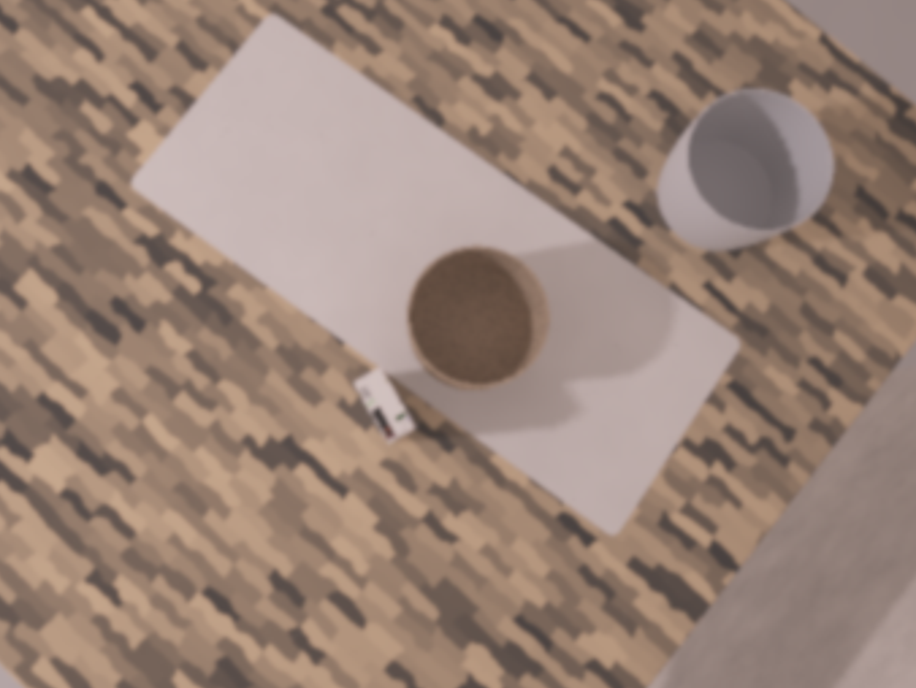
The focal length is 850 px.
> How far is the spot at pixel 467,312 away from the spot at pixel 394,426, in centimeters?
14.5
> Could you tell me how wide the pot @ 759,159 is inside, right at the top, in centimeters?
11.7
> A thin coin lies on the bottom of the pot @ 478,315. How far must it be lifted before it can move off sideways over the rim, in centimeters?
6.6
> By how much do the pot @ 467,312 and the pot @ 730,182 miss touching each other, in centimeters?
13.9
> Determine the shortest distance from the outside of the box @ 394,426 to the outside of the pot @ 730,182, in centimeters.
28.6
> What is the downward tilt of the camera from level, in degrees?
83
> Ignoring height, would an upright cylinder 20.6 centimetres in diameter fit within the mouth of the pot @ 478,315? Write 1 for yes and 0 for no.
0
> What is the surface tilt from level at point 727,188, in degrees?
0
